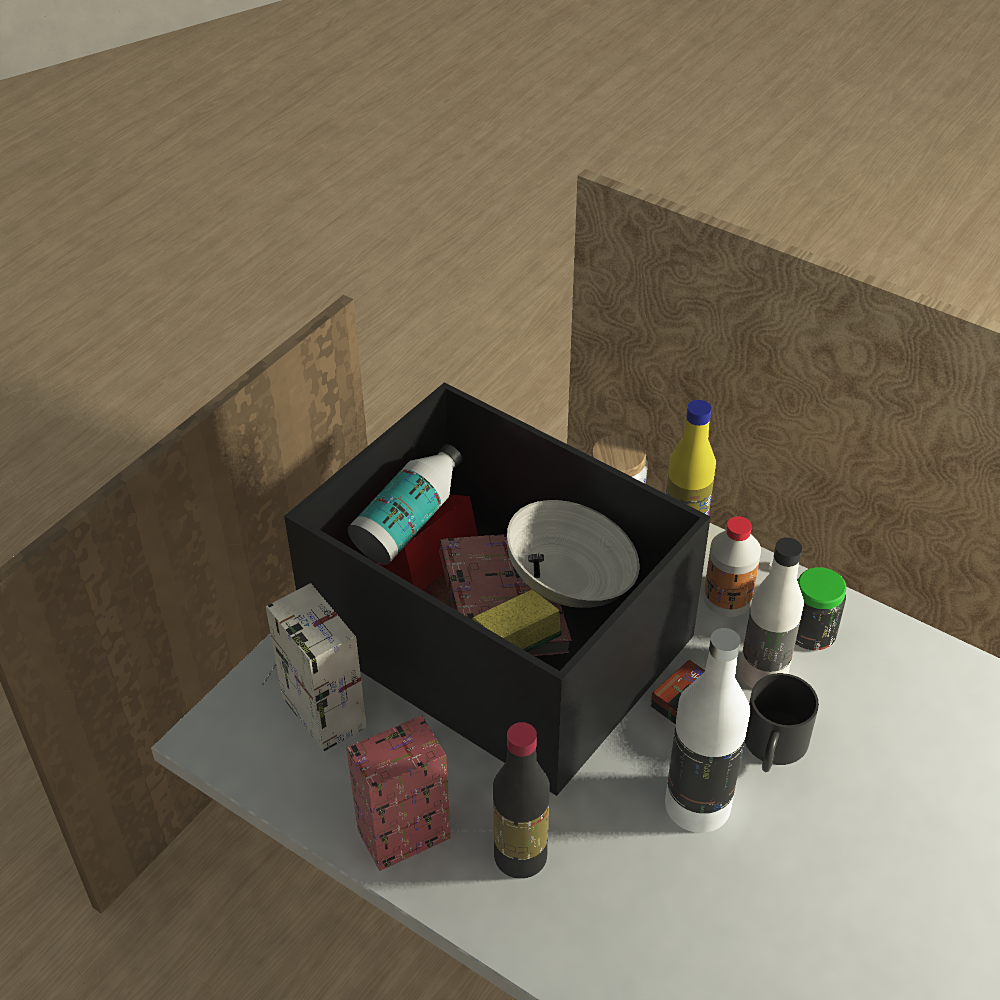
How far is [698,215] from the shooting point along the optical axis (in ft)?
6.56

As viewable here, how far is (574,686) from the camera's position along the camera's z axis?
1568 mm

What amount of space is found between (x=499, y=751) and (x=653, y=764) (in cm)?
18.3

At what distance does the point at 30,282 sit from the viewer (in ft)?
11.38

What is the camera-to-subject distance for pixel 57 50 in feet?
13.71

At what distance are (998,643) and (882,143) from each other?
2.12 meters

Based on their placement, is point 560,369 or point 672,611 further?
point 560,369

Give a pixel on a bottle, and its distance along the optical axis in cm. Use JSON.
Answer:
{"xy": [693, 460], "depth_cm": 184.7}

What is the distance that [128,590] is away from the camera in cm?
200.9

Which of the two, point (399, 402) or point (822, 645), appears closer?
point (822, 645)

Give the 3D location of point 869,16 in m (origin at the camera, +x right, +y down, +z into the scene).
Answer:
(1.119, -1.464, 4.383)

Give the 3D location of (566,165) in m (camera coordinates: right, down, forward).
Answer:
(0.175, -0.882, 3.815)

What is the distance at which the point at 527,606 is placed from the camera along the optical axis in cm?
166.6

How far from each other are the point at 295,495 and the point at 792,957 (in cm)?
108.4

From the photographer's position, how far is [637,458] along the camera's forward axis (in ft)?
6.11

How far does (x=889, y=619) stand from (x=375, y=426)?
1489 millimetres

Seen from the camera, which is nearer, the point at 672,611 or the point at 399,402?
the point at 672,611

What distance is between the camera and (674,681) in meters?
1.76
